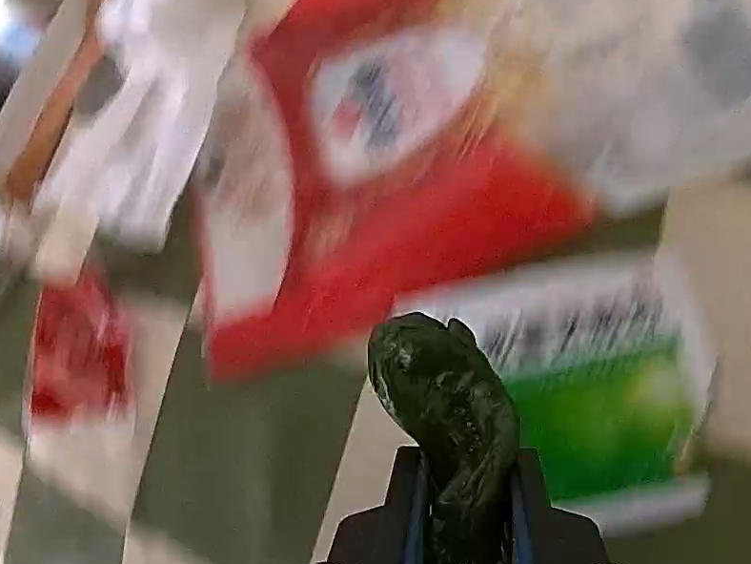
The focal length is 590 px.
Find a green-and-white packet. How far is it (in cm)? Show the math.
Pixel: (593, 391)
Opposite edges: (541, 265), (607, 518)
Apparent size = √((607 - 541)² + (518 - 265)²) = 261 px
True size ≈ 8.3 cm
Depth = focal length · true size / apparent size = 590 · 8.3 / 261 = 18.8 cm
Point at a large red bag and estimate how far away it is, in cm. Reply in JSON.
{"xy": [374, 164], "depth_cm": 22.1}
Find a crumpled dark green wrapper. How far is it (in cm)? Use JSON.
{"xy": [456, 420], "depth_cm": 11.2}
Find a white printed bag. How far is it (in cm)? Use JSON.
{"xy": [671, 19], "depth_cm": 19.7}
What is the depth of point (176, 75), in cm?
25.6
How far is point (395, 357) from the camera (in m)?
0.12
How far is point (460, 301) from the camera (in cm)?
19.6
